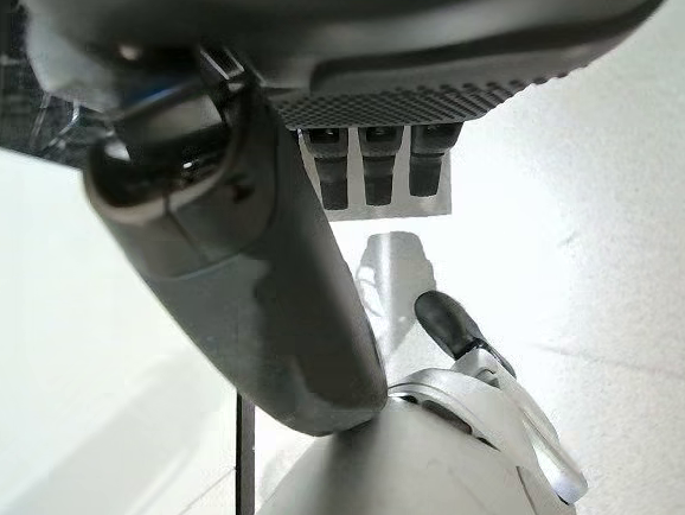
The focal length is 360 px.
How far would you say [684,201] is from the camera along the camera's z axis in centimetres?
52.8

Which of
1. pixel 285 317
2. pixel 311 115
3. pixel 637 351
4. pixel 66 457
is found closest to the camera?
pixel 285 317

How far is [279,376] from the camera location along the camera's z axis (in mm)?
75

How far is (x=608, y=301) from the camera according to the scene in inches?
21.62

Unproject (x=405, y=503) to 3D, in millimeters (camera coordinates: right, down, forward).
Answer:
(15, 57, 80)

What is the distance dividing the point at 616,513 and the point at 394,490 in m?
0.69

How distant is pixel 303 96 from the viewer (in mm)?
75

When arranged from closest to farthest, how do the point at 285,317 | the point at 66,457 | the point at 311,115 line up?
the point at 285,317
the point at 311,115
the point at 66,457

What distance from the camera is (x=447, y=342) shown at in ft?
1.84

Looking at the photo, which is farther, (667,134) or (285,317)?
(667,134)

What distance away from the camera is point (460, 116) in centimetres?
9.3

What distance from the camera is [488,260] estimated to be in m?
0.61

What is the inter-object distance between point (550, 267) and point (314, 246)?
618mm

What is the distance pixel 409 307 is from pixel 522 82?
60.6 centimetres

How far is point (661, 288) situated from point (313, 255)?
674 millimetres

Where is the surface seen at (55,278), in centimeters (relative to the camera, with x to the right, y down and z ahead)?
(-29.2, 2.1, 37.3)

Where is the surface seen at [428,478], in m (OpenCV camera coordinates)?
(0.023, 0.058, 0.092)

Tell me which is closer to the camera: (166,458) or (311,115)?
(311,115)

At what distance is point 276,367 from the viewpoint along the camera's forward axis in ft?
0.24

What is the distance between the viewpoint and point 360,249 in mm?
717

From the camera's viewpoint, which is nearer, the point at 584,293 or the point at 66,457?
the point at 66,457

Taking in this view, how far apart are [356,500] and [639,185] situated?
26.52 inches

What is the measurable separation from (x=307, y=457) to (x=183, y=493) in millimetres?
542
